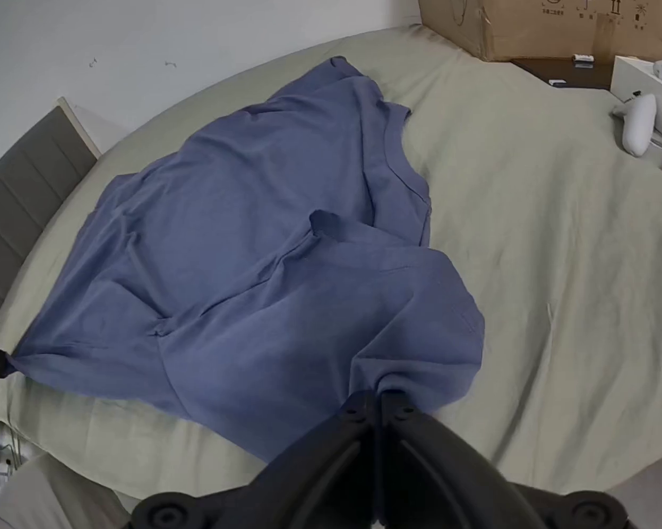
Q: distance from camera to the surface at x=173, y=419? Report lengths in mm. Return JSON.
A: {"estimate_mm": 201}
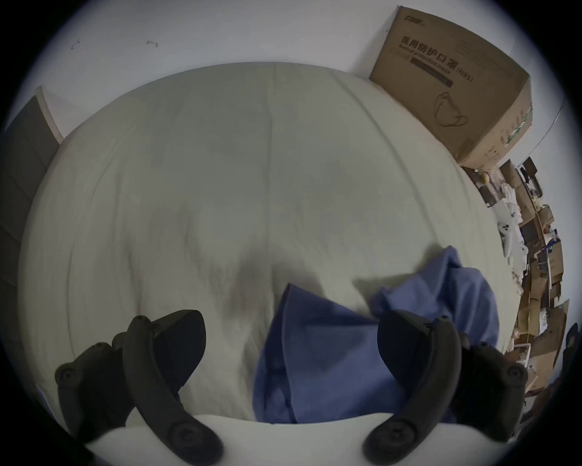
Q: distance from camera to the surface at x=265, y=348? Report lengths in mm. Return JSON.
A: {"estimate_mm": 108}
